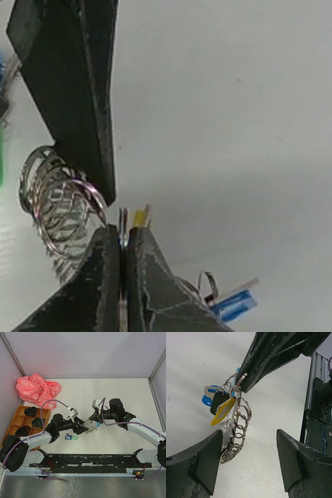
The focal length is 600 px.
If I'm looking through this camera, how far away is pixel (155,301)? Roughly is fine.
From where the picture was taken, pixel (155,301) is about 10 centimeters away.

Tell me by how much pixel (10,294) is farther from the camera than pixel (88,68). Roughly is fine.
In this image, pixel (10,294) is behind pixel (88,68) by roughly 13 centimeters.

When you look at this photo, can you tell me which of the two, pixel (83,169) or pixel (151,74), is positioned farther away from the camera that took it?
Looking at pixel (83,169) and pixel (151,74), the one further back is pixel (151,74).

